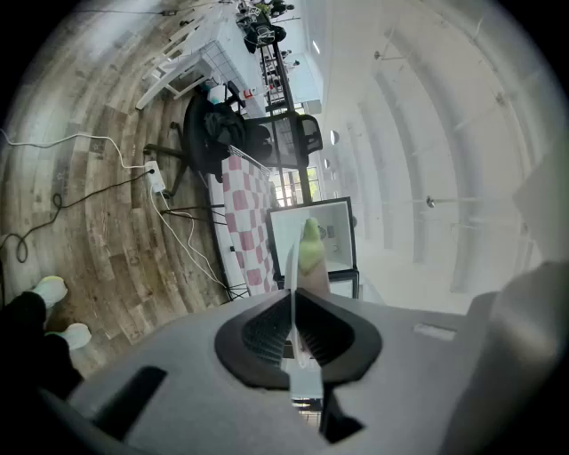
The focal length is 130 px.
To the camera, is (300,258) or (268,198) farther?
(268,198)

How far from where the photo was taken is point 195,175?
1.166 meters

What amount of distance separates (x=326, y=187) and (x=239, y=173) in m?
5.090

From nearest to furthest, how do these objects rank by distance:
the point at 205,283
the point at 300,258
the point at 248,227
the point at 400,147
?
1. the point at 300,258
2. the point at 248,227
3. the point at 205,283
4. the point at 400,147

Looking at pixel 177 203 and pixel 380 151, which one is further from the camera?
pixel 380 151

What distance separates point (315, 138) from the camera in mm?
1008

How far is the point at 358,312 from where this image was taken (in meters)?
0.066

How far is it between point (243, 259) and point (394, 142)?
4.593m

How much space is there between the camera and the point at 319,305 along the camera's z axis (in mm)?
80

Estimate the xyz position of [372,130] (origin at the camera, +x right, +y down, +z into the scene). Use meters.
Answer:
(2.809, -3.179, 3.430)

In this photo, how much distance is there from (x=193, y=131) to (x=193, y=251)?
99.1 centimetres

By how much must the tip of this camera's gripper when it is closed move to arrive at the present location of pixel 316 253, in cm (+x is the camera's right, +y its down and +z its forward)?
(2.0, -2.7, 1.4)

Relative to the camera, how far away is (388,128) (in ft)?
9.108

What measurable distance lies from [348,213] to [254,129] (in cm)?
100.1

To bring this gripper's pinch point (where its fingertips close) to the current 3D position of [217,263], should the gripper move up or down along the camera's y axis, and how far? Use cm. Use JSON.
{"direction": "down", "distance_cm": 36.2}

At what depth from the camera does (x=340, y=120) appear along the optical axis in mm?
4188

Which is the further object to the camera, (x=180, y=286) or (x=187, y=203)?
(x=187, y=203)

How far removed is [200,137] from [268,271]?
0.890 metres

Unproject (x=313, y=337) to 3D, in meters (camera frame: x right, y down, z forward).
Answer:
(0.020, 0.083, 0.082)

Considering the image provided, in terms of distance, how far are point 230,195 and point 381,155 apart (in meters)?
4.815

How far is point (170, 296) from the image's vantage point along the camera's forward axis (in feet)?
2.535

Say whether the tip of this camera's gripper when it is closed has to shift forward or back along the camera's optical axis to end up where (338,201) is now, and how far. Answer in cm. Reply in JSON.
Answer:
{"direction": "forward", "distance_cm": 60.9}

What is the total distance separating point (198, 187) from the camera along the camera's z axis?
1212mm

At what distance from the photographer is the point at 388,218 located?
3804mm

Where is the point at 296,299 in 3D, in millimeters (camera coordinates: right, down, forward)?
(8, 59, 101)

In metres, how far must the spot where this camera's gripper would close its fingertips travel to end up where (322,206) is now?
0.682

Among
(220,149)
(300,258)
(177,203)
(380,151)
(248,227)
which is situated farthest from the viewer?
(380,151)
